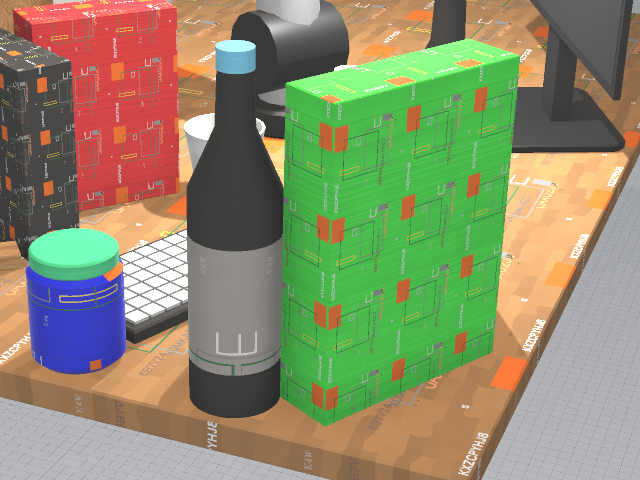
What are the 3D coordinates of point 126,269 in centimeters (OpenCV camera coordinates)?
(-18.5, 2.8, 130.5)

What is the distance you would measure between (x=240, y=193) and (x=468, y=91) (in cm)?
19.9

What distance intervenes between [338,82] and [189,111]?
0.76m

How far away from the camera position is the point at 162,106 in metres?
1.47

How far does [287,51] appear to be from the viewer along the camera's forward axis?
1.63 m

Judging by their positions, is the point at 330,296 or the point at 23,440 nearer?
the point at 330,296

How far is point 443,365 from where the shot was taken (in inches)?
46.18

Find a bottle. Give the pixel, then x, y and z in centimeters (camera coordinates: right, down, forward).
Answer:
(234, 252), at (-6.5, 1.0, 104.2)

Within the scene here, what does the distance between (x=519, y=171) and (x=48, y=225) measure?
0.57 metres

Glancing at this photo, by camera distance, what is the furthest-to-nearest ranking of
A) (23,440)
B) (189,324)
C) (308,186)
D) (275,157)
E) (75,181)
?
(23,440)
(275,157)
(75,181)
(189,324)
(308,186)

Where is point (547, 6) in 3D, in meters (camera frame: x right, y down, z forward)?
(0.284, -0.291, 1.701)

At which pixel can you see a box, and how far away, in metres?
[117,93], 1.432 metres

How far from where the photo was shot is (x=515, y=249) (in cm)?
140.9

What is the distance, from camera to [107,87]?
4.672 ft

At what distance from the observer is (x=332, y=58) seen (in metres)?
1.68

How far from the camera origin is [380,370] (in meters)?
1.12

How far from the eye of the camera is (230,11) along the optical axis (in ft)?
7.16

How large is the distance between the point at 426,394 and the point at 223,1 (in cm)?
123.0

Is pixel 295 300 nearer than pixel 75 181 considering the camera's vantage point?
Yes
